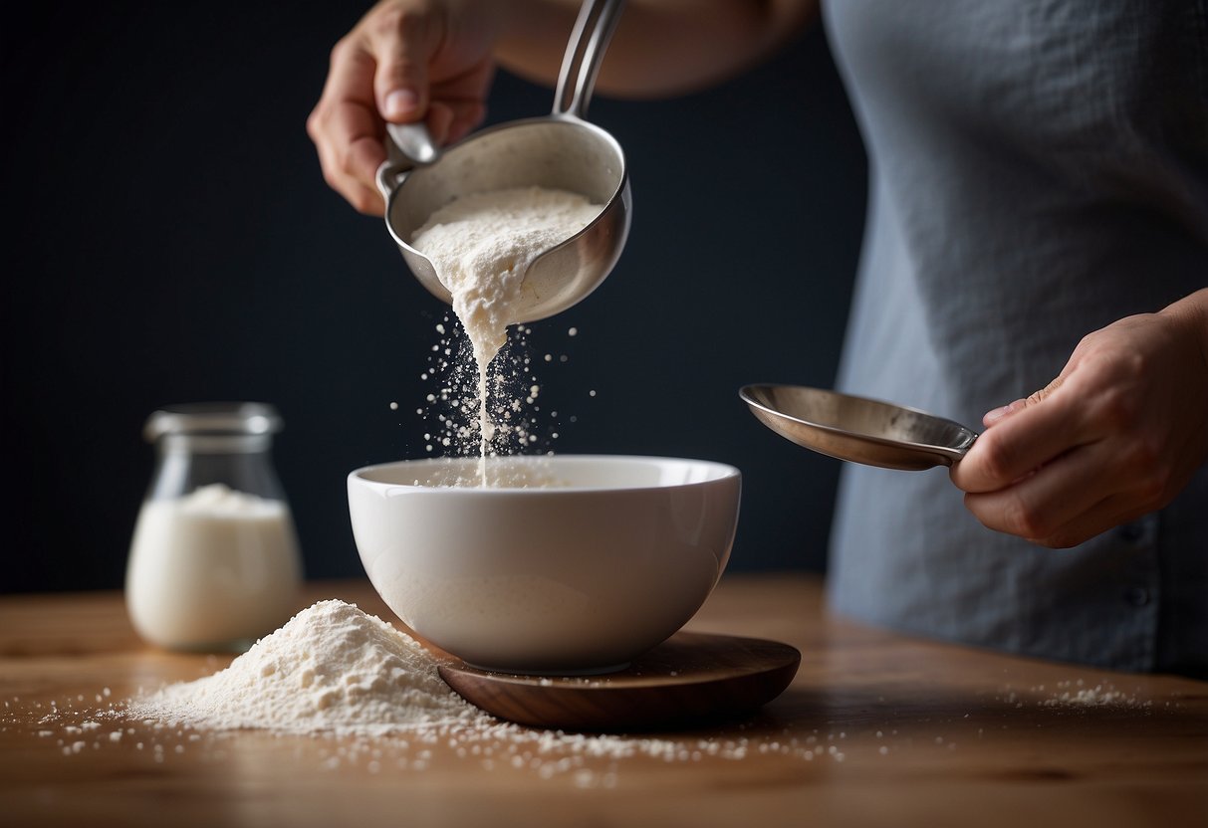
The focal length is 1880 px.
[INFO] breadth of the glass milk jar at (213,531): 7.7 centimetres
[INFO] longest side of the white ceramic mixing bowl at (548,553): 13.5 centimetres
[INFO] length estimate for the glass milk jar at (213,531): 11.8 centimetres
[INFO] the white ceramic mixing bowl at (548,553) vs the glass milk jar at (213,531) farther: The glass milk jar
